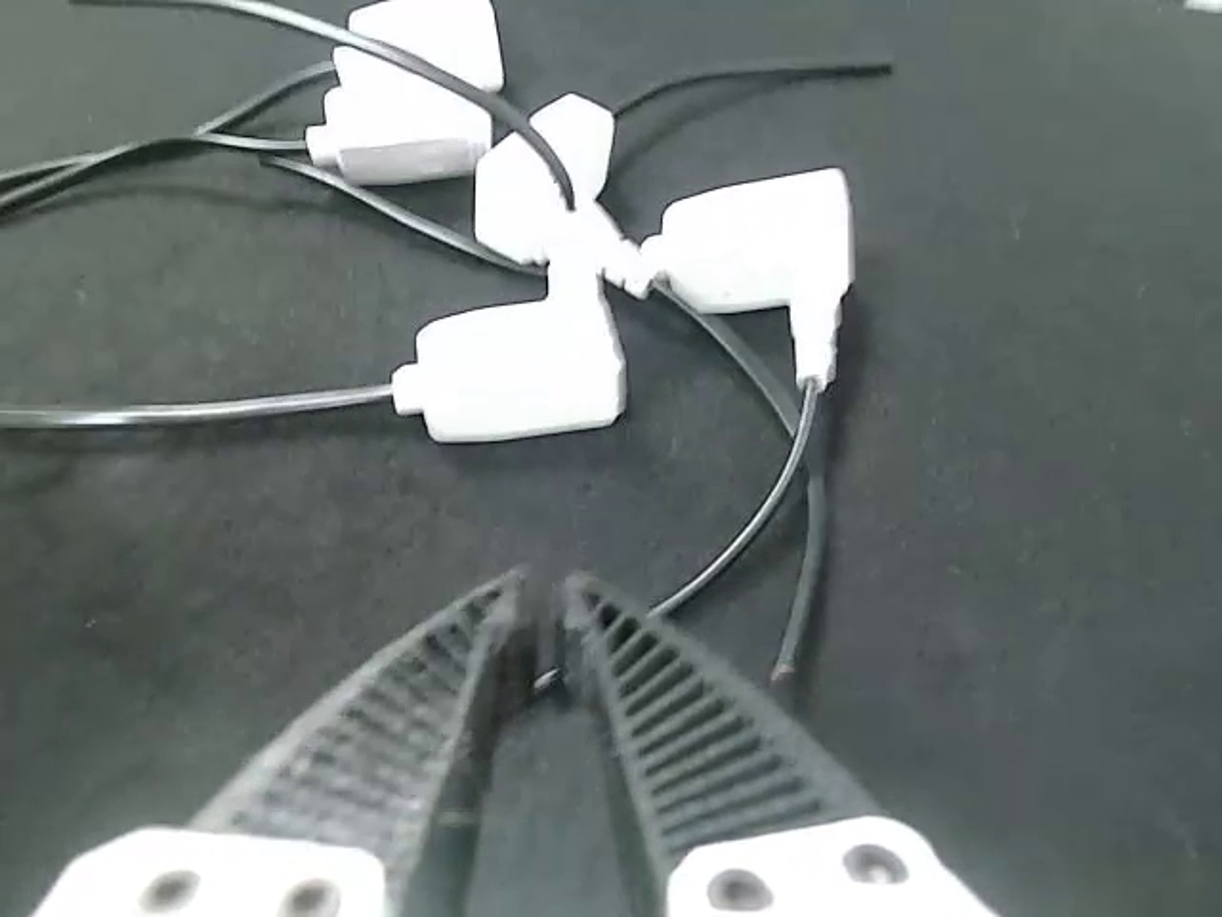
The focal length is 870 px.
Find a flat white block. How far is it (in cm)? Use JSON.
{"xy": [516, 373], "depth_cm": 20.5}
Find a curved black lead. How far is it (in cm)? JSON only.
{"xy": [766, 499], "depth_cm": 19.8}
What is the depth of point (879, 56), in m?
0.285
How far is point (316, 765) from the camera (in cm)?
8.7
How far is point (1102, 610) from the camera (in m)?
0.185
